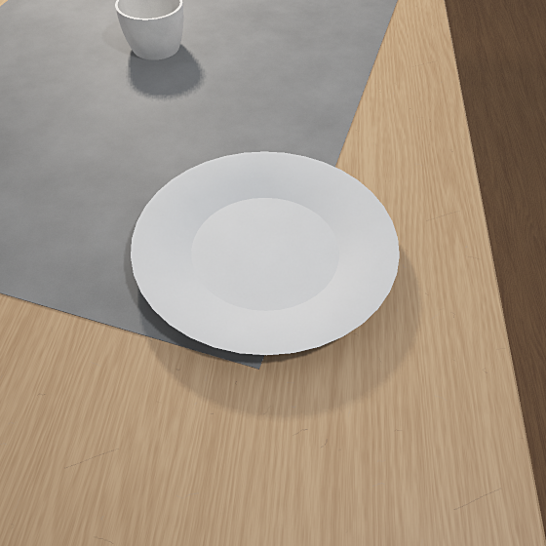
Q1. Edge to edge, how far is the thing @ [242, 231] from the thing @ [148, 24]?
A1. around 0.18 metres

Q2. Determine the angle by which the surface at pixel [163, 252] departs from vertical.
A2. around 75 degrees

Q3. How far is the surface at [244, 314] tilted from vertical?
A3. around 68 degrees

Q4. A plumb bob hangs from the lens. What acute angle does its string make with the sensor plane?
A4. around 52 degrees

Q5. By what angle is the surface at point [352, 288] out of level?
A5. around 16 degrees

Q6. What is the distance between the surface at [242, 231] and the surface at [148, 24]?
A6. around 0.25 metres

